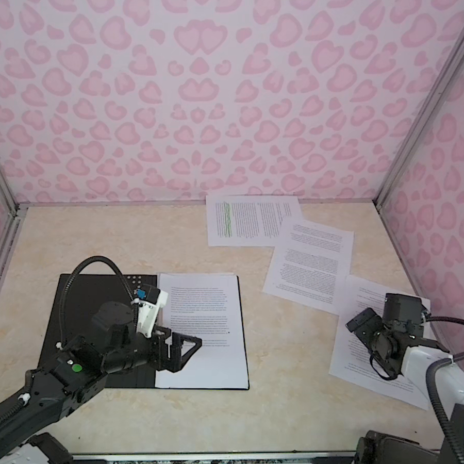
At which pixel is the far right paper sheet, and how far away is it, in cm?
(307, 252), 111.0 cm
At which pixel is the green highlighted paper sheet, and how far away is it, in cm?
(232, 221), 119.0 cm
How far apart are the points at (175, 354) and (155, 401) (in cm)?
23.9
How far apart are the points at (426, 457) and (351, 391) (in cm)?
34.3
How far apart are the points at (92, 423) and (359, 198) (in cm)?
104.1
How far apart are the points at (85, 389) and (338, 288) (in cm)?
73.3
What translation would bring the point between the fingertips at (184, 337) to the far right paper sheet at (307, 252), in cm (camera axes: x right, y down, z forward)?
36.0, -15.8, 33.2
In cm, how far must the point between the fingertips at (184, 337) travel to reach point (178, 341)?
10.1
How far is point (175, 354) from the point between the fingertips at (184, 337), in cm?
10.5
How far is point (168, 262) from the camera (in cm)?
109.1
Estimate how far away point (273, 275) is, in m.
1.061
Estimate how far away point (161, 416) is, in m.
0.830
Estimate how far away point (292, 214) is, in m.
1.209
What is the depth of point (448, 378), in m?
0.526
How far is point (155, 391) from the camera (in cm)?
86.0
